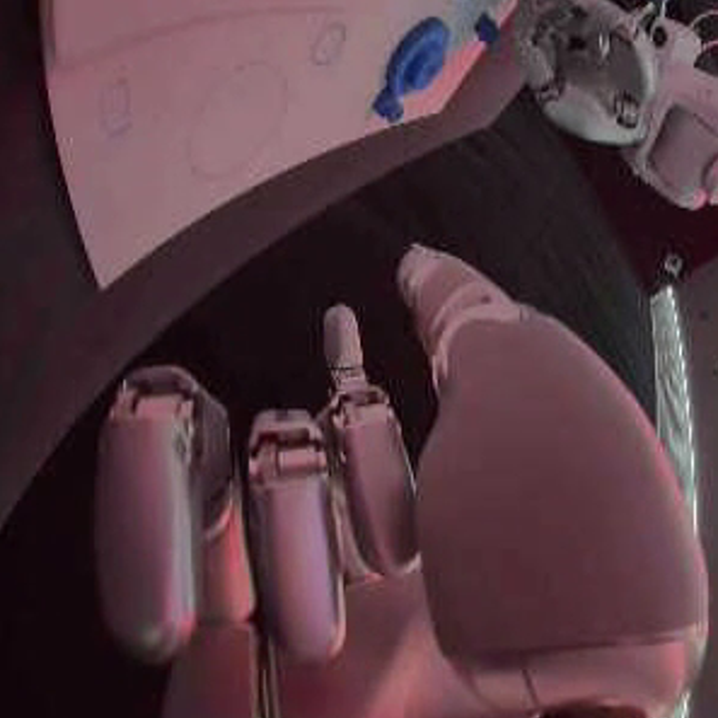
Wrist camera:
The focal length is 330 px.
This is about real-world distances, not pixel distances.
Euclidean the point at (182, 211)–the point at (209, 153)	34 mm
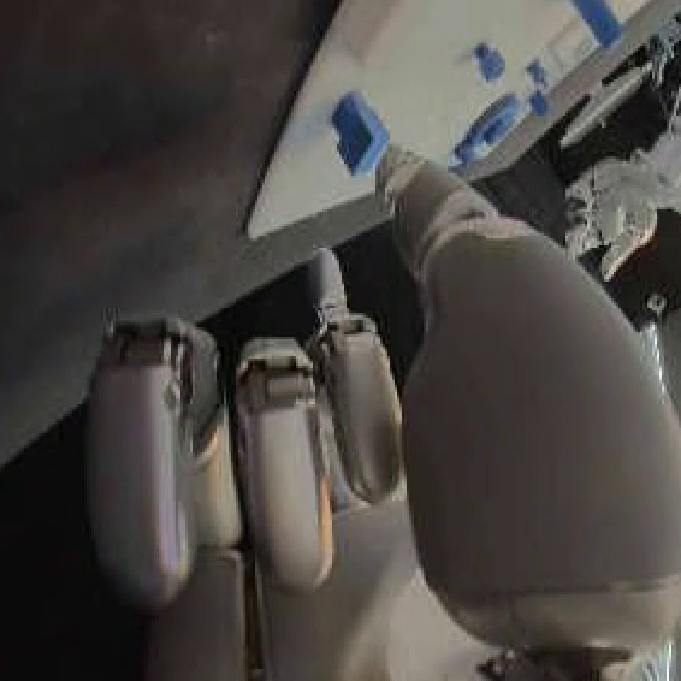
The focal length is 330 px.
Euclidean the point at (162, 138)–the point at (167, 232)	51 mm
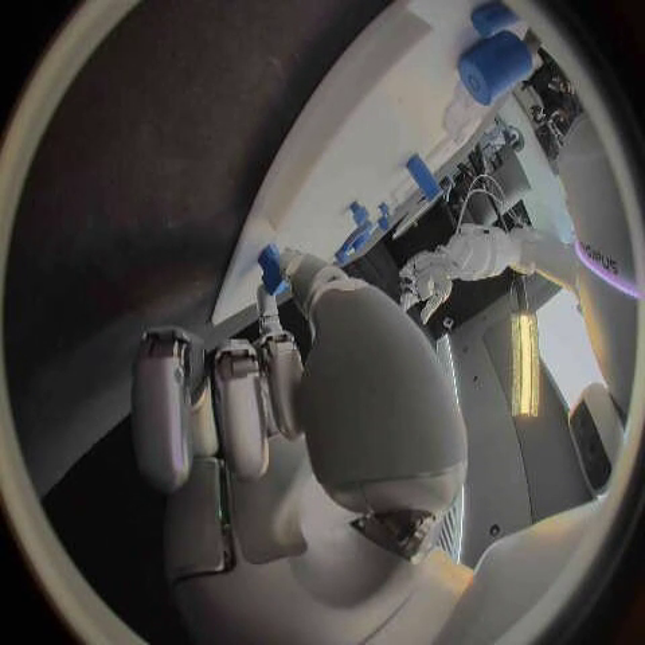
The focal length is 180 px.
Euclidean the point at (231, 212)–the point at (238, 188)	13 mm
